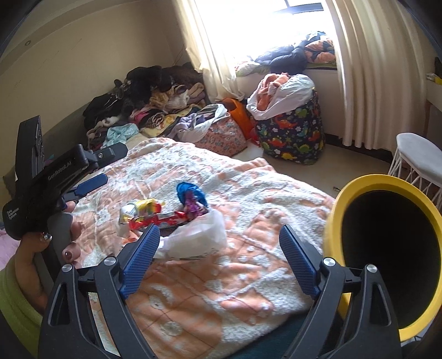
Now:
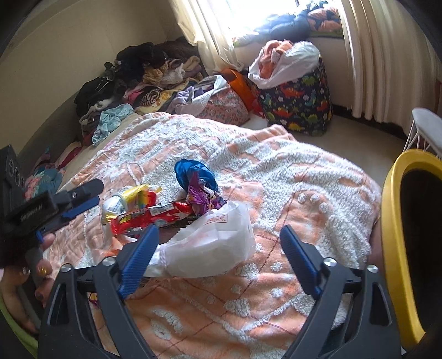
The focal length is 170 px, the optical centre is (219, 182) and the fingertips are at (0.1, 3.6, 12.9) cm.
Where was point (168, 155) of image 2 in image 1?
[171, 178]
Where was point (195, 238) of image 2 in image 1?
[187, 230]
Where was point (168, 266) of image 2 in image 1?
[168, 250]
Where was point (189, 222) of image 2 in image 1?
[185, 223]
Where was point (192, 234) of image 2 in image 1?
[186, 228]
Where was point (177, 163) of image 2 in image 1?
[179, 185]
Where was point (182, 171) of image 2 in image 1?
[182, 191]
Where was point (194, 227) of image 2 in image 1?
[187, 225]
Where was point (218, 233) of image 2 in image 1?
[202, 226]
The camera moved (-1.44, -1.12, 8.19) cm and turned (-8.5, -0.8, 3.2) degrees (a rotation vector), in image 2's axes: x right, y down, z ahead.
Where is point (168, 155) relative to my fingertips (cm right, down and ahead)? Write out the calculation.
Match in image 1: (171, 178)
Lens distortion: small
Without the rotation = (171, 178) rotated by (8.5, 0.8, -3.2) degrees = (172, 155)
Disparity in x = 172 - 168 = 4 px, too small to triangulate
Estimated depth ~ 31.1 cm
Right of the camera ~ -9.7 cm
Down from the camera ~ -5.1 cm
From the fingertips = (right, down, depth) - fingertips = (-9.7, -5.1, 31.1) - (0.1, 3.6, 12.9) = (-9.8, -8.7, 18.2) cm
Is that point where the fingertips would close? no
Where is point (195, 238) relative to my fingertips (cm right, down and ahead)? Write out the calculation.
Match in image 1: (187, 230)
Lens distortion: small
Without the rotation = (187, 230) rotated by (8.5, 0.8, -3.2) degrees = (192, 205)
Disparity in y = 205 - 238 = -33 px
Pixels from centre = 205 - 182 = 23 px
Depth = (focal length * move down - pixels from centre * move ahead) / disparity = (170 * (-1.12) - 23 * 8.19) / (-33) = (-190.4 - 188.37) / (-33) = -378.77 / (-33) = 11.5 cm
Right of the camera ~ -1.7 cm
Down from the camera ~ 4.0 cm
From the fingertips = (right, down, depth) - fingertips = (-1.7, 4.0, 11.5) - (0.1, 3.6, 12.9) = (-1.8, 0.4, -1.4) cm
Is that point where the fingertips would close? yes
